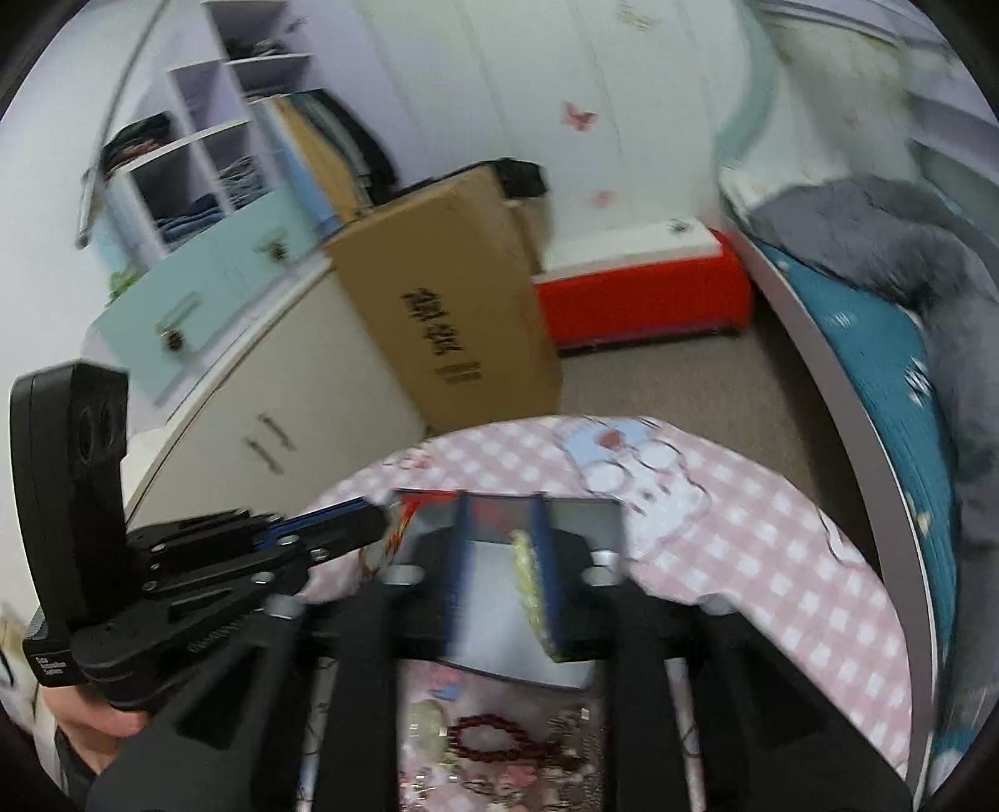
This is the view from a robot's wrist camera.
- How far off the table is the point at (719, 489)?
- 0.0 cm
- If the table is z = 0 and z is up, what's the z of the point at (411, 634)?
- 15.7 cm
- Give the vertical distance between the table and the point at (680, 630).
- 13.8 cm
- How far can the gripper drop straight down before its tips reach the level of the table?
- 11.8 cm
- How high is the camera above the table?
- 22.6 cm
